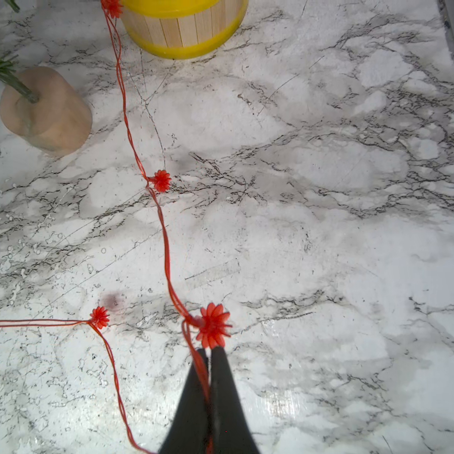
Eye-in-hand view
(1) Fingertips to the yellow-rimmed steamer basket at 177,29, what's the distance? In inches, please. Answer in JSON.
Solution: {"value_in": 11.7}
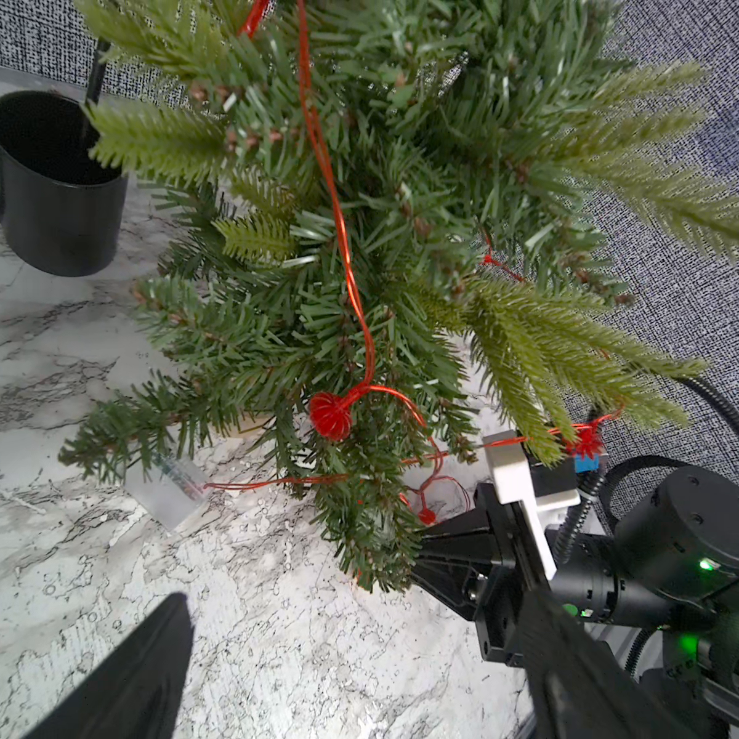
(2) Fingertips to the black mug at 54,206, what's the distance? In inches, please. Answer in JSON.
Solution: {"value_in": 12.4}
